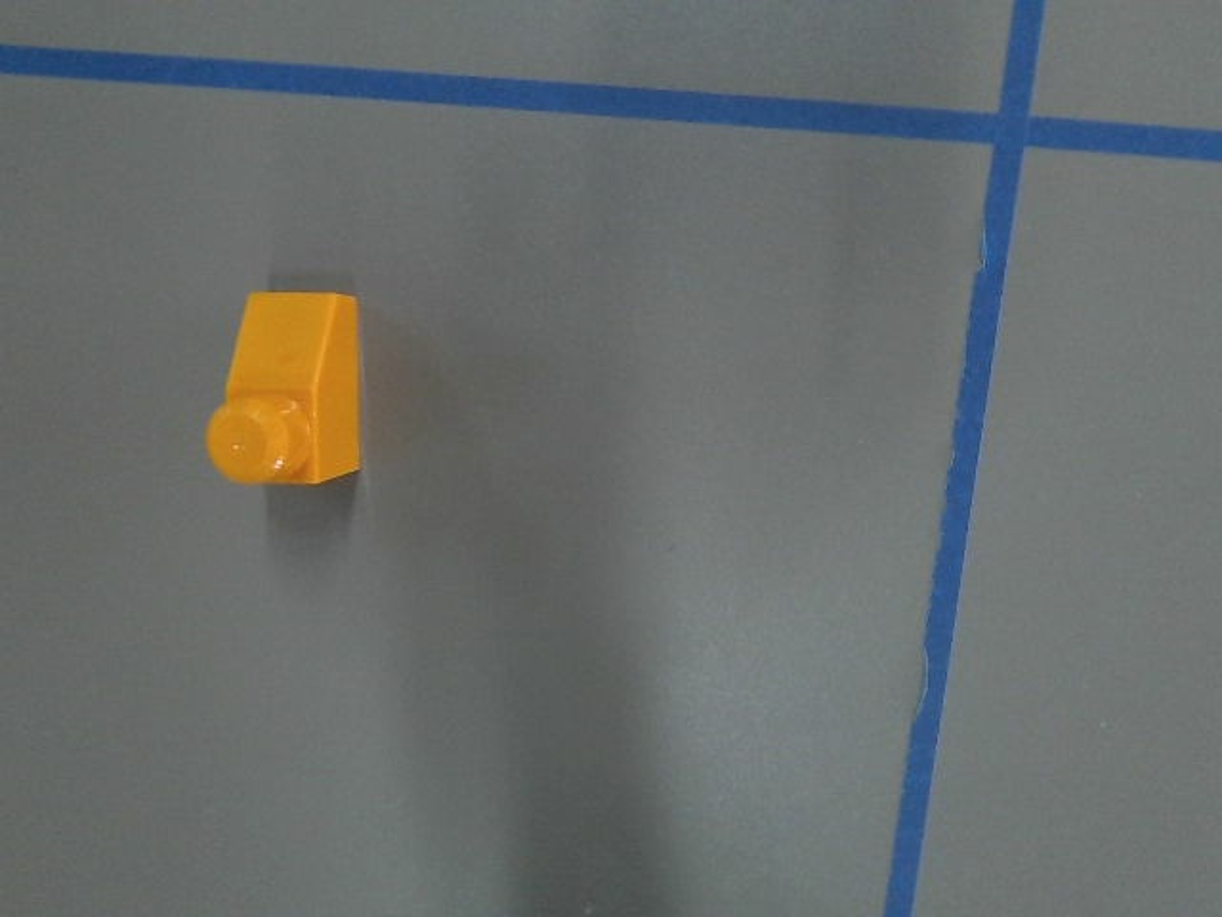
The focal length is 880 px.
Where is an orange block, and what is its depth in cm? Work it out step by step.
Pixel: (287, 425)
Edge pixels: (226, 387), (358, 387)
Size in pixels = 358 - 226 = 132 px
True size ≈ 4.5 cm
Depth = focal length * true size / size in pixels = 880 * 4.5 / 132 = 30.0 cm
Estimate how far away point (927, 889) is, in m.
0.328
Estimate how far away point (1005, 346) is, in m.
0.303
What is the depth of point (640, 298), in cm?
31.0
